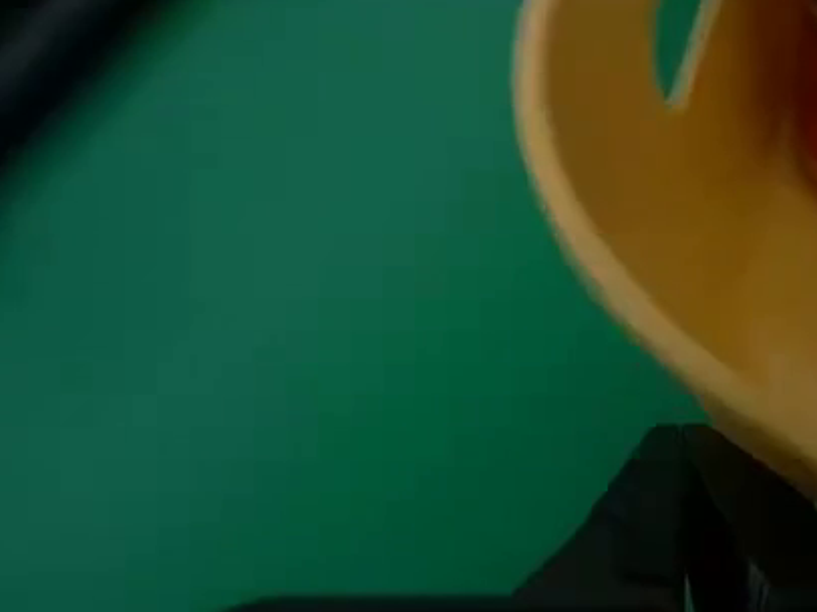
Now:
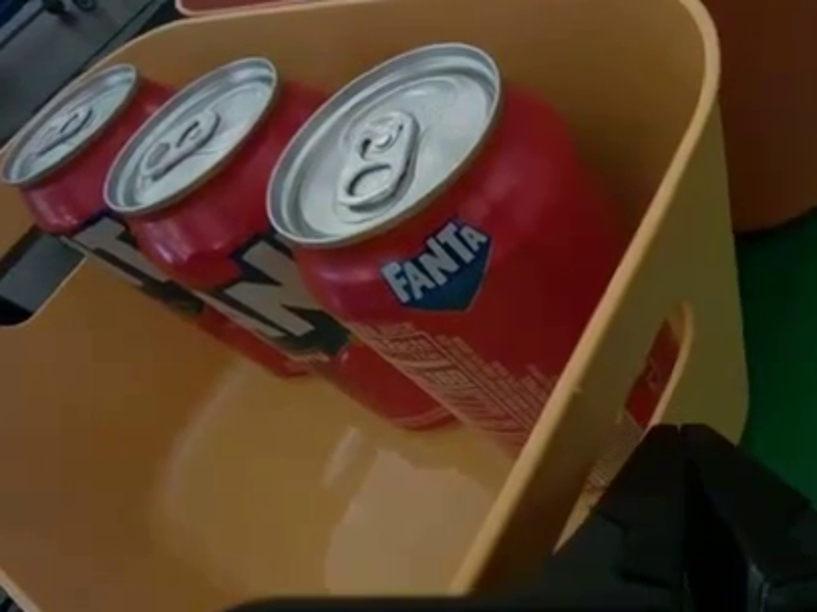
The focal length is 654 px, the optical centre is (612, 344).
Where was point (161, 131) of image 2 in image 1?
out of view
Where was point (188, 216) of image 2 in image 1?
out of view
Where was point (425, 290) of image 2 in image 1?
out of view
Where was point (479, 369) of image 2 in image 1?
out of view
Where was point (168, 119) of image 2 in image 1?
out of view
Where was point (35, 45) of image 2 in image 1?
out of view
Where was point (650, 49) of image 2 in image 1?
out of view
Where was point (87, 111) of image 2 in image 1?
out of view
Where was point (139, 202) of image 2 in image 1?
out of view
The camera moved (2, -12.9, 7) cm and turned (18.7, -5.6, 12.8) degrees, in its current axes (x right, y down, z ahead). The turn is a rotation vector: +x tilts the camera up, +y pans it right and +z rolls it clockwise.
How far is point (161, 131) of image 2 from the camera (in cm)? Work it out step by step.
In image 1: out of view, so can't triangulate
Depth by eye ≈ 17.5 cm
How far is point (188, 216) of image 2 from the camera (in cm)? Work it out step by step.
In image 1: out of view, so can't triangulate
Depth by eye ≈ 15.7 cm
